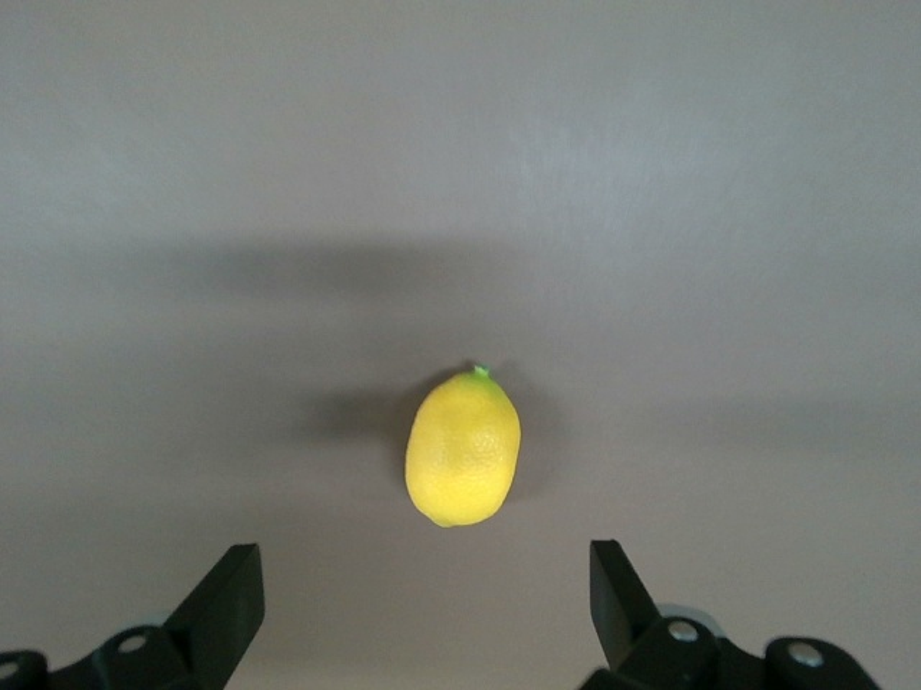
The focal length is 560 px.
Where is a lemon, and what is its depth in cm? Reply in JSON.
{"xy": [465, 437], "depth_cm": 27.8}
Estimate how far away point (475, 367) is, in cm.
32.7
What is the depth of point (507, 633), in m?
0.370
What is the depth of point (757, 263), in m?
0.307
